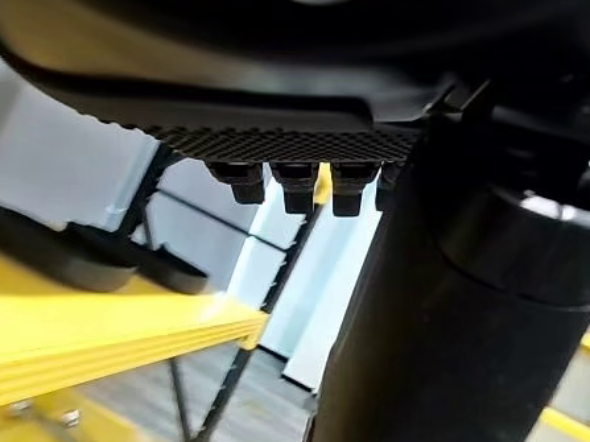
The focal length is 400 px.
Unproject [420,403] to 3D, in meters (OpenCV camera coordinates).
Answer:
(0.020, 0.030, 0.062)

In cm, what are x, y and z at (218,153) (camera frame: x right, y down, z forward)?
(-1.6, -1.4, 8.8)

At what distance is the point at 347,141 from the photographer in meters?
0.069

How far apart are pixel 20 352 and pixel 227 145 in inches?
14.49

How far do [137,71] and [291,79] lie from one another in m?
0.019

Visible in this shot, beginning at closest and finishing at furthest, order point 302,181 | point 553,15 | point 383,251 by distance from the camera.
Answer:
point 553,15 → point 383,251 → point 302,181

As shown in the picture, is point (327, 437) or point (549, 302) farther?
point (327, 437)

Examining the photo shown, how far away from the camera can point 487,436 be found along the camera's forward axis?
0.063 metres

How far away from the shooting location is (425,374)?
2.36 inches

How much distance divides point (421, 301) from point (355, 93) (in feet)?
0.101

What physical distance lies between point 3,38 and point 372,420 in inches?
3.03

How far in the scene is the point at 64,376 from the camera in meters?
0.408

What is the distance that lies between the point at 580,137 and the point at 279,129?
0.042 metres

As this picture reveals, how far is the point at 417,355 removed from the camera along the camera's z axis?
0.195 feet

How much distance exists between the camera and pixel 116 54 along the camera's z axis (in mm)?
51

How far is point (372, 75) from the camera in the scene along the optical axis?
0.159ft

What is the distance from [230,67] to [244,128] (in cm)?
1.5

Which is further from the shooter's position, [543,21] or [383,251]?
[383,251]

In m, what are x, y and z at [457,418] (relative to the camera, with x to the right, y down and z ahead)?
(0.027, 0.032, 0.062)

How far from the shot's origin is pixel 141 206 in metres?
1.063

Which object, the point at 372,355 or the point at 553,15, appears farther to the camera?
the point at 372,355

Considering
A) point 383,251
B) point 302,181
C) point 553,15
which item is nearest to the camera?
point 553,15

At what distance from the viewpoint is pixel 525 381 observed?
5.7 cm
